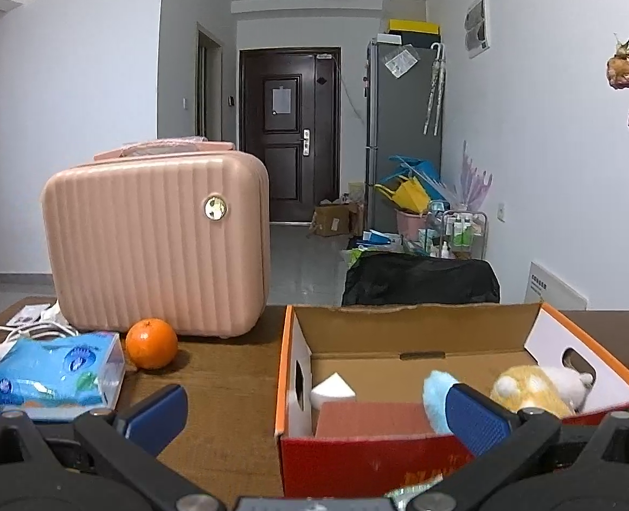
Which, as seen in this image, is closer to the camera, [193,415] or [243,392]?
[193,415]

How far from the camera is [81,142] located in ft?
8.19

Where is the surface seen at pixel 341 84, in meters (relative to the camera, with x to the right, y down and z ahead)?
(0.303, -1.981, 4.389)

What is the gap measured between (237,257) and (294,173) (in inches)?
171.80

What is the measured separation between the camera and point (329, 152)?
4.65 m

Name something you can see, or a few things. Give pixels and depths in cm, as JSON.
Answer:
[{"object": "blue plush", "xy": [435, 393], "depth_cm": 29.0}, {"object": "yellow-and-white plush", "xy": [533, 392], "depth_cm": 30.6}, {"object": "open cardboard box", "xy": [428, 453], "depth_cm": 24.4}, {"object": "pink suitcase", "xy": [156, 244], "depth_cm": 46.7}, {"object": "reddish sponge block", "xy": [373, 419], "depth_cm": 31.4}, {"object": "white wedge sponge", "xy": [331, 389], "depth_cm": 37.3}]

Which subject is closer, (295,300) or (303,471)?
(303,471)

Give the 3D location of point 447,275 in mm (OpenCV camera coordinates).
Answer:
(416, 57, 1230)

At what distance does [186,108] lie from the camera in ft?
9.94

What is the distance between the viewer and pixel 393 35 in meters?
2.69

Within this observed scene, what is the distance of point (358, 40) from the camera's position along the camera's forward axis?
419.3cm

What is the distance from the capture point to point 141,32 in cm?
228.6

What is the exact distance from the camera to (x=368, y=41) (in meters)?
4.19

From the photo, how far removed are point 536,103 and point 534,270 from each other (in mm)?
679

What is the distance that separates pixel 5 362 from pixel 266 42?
15.496ft

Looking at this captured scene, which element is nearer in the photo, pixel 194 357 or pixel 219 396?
pixel 219 396

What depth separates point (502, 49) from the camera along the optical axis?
1.65 meters

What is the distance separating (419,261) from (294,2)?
390.0 centimetres
